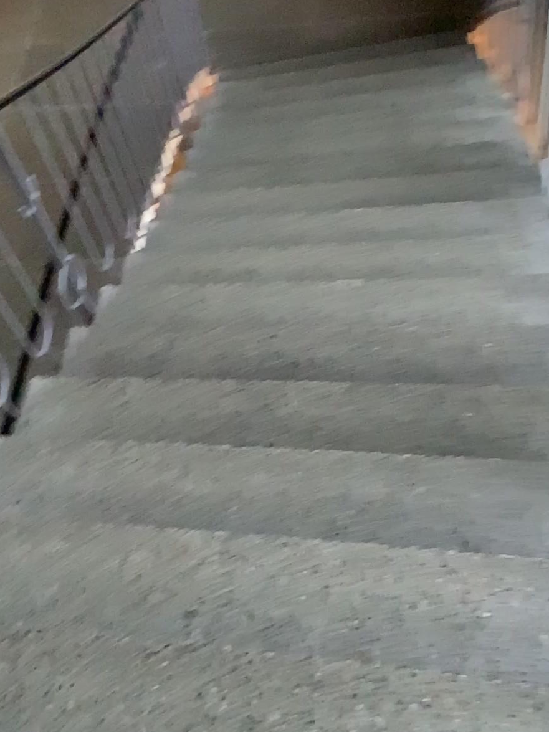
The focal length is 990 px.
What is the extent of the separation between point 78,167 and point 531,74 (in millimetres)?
2590

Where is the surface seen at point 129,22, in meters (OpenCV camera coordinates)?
(-0.59, -1.39, 4.01)

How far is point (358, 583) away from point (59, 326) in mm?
1434

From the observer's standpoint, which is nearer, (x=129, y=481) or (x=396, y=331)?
(x=129, y=481)

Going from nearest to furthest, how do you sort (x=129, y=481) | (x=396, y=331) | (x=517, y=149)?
(x=129, y=481) < (x=396, y=331) < (x=517, y=149)

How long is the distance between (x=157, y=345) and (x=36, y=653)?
4.40ft

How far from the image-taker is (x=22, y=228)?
2.83 meters

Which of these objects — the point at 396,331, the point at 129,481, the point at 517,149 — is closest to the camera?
the point at 129,481

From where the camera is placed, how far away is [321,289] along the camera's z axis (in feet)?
11.0

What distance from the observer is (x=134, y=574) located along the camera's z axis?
2.17 metres

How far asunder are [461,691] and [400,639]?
7.0 inches

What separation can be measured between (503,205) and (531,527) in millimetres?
1931

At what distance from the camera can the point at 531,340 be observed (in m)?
2.94

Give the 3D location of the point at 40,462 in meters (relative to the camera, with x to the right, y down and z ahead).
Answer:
(-0.60, 0.25, 2.53)

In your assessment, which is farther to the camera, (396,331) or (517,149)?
(517,149)

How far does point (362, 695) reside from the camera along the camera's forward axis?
1.80m

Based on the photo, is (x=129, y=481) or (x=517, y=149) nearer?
(x=129, y=481)

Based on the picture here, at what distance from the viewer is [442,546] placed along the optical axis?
221 centimetres

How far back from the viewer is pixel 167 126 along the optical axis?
14.5 feet

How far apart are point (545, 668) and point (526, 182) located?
2.63 m

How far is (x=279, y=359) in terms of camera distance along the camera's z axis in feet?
9.78

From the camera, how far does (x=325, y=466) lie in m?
2.46

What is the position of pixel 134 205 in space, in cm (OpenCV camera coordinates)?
(-54, -62, 384)
